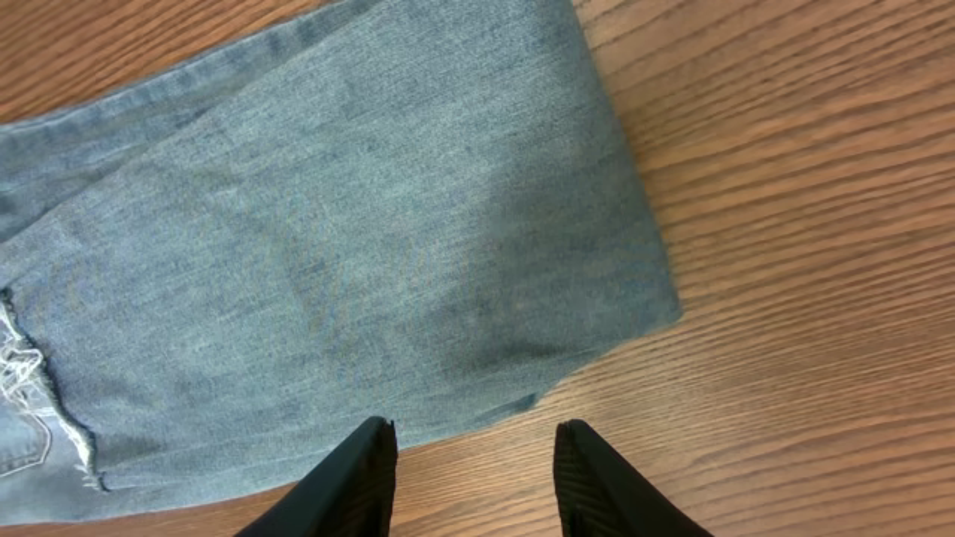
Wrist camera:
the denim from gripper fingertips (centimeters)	17.9
